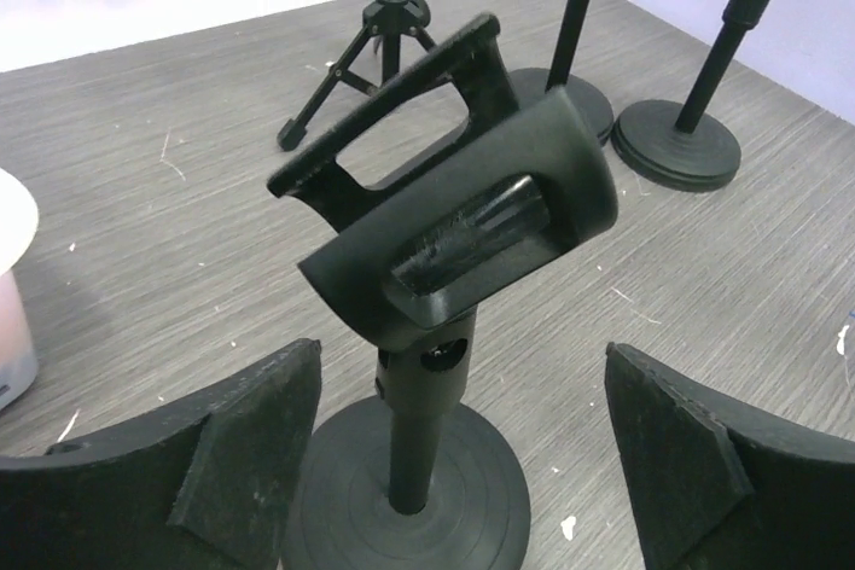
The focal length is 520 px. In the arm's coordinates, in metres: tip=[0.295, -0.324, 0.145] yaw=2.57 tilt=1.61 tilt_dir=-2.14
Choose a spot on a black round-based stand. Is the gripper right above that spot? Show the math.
Black round-based stand: pixel (691, 162)
Where the gripper would land: (463, 355)
Offset right in the picture: about 0.190 m
Offset up in the picture: about 0.266 m
Picture right, in the arm's axes = (cos(yaw), sin(yaw)) = (cos(2.57), sin(2.57)) = (-0.841, 0.541)
Picture up, in the arm's axes = (-sin(yaw), cos(yaw)) = (-0.541, -0.841)
Move = offset right * picture right + offset up * picture up = 0.190 * (-0.841, 0.541) + 0.266 * (-0.541, -0.841) = (-0.304, -0.121) m
Target = tip + move = (0.295, -0.324) + (-0.304, -0.121) = (-0.009, -0.445) m
Distance to move = sqrt((-0.304)^2 + (-0.121)^2) = 0.327 m
Lined up (within 0.02 m)? 0.327 >= 0.02, so no
